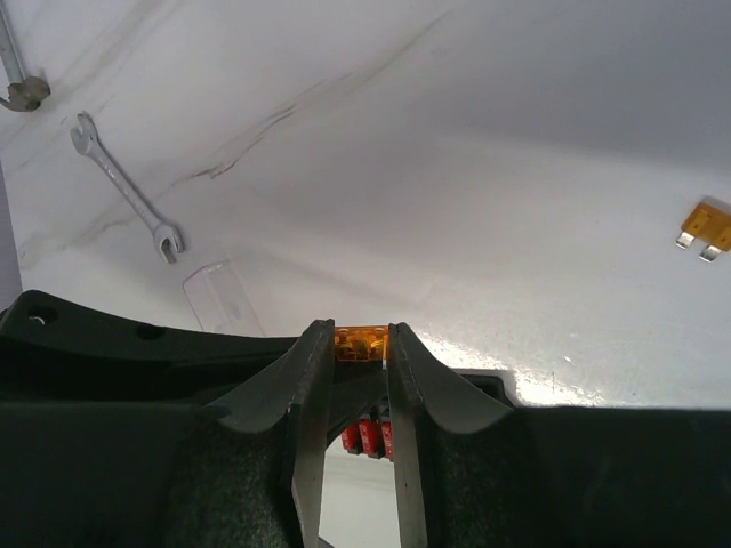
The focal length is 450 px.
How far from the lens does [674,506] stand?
30 millimetres

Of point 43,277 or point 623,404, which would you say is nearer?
point 623,404

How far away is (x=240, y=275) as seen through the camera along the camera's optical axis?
0.337 metres

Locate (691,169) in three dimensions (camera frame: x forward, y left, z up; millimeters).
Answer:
(174, -126, 42)

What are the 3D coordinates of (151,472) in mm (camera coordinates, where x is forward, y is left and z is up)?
(31, 15, -13)

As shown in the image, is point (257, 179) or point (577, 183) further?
point (257, 179)

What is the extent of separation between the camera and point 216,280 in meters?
0.354

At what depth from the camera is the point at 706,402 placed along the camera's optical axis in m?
0.191

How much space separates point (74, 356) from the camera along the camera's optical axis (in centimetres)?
13.9

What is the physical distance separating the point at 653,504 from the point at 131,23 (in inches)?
16.40

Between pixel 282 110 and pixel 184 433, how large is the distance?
0.892ft

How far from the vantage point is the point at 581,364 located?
0.215 metres

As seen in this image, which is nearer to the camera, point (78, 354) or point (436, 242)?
point (78, 354)

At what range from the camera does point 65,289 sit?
1.711 feet

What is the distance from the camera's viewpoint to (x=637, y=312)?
0.645 feet

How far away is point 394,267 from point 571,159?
0.108 metres

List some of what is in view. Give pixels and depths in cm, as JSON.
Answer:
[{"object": "orange fuse", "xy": [360, 344], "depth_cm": 14.1}, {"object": "small wrench", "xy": [127, 190], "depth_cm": 38.7}]

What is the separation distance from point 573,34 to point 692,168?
0.236ft
